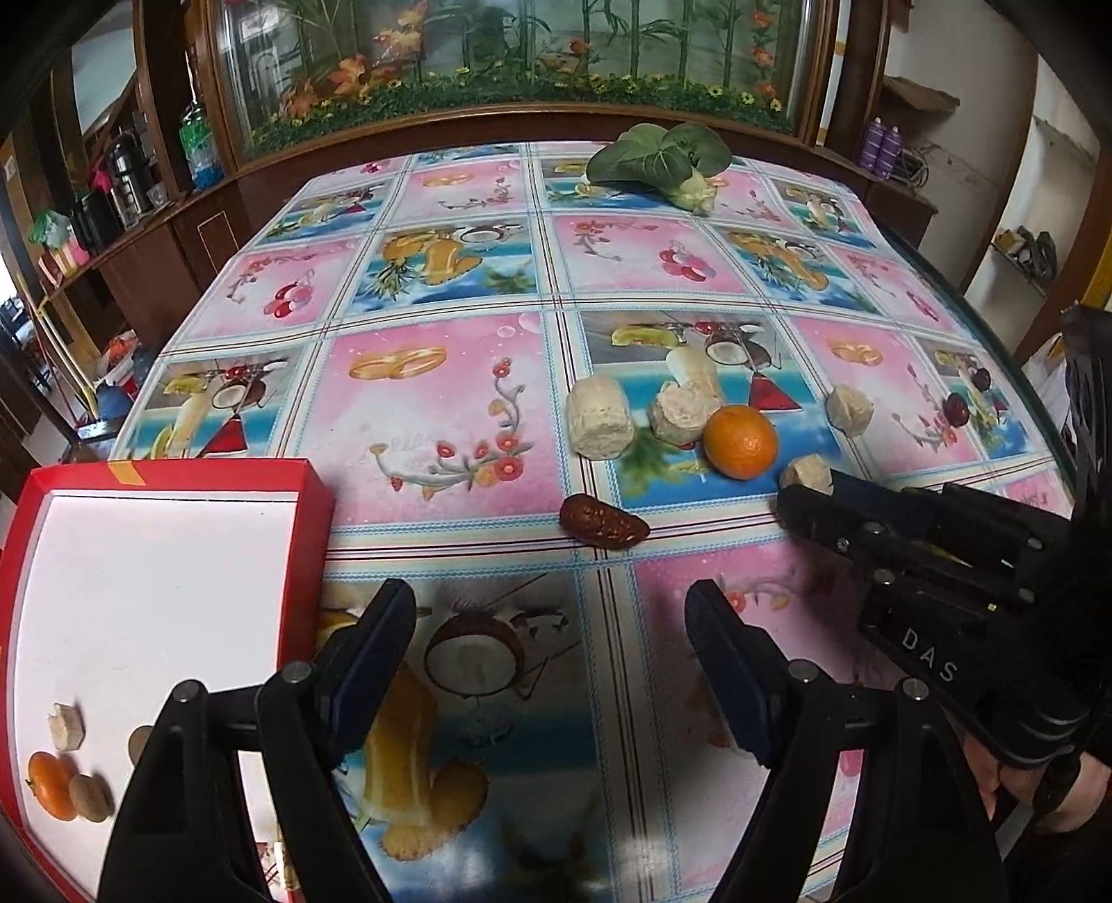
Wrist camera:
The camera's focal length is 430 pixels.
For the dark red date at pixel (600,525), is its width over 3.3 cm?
no
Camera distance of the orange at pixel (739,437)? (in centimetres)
approx. 15.3 cm
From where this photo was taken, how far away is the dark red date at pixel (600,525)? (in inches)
approx. 5.7 in
